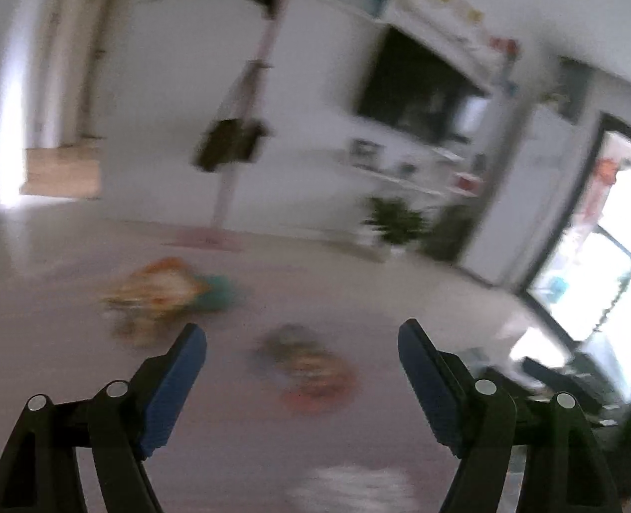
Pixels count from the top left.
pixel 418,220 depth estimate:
203 cm
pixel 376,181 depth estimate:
204 cm
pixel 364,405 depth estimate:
27 cm
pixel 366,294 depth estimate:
179 cm
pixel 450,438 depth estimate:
6 cm
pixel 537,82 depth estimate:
195 cm
